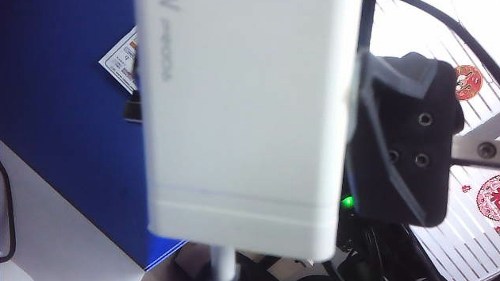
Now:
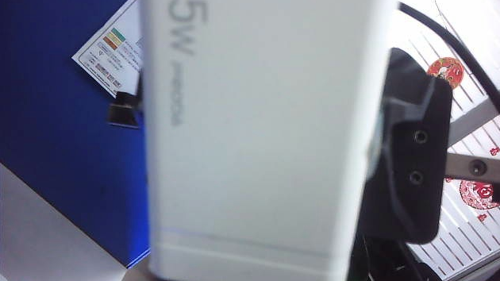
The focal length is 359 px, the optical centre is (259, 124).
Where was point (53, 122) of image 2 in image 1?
[78, 125]
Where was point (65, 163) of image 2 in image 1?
[88, 164]
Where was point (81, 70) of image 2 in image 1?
[107, 74]
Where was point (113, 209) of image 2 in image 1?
[133, 212]
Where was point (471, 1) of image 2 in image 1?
[491, 9]
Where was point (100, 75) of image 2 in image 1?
[125, 79]
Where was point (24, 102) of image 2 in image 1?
[50, 104]
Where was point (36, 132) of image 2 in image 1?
[60, 134]
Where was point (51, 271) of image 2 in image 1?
[72, 271]
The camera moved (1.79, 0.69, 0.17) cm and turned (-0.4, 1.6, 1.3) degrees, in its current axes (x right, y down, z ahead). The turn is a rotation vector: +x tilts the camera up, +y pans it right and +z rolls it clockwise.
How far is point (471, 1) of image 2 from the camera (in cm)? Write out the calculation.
Same point in image 1: (491, 9)
Lens distortion: small
With the camera's turn undone = (491, 9) rotated by (0.4, -1.6, -1.3) degrees = (475, 3)
Parallax in x = 475 - 471 = 4 px, too small to triangulate
Depth: about 167.6 cm
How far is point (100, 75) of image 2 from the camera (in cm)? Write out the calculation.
Same point in image 1: (125, 79)
Lens distortion: small
With the camera's turn undone = (125, 79) rotated by (0.4, -1.6, -1.3) degrees = (112, 79)
Parallax in x = 112 - 100 = 12 px
Pixels from centre = 112 - 259 = -147 px
Depth = (focal length * move right - pixels from centre * move ahead) / parallax = (359 * 1.79 - (-147) * 0.17) / 12 = (642.61 - (-24.99)) / 12 = 667.6 / 12 = 55.6 cm
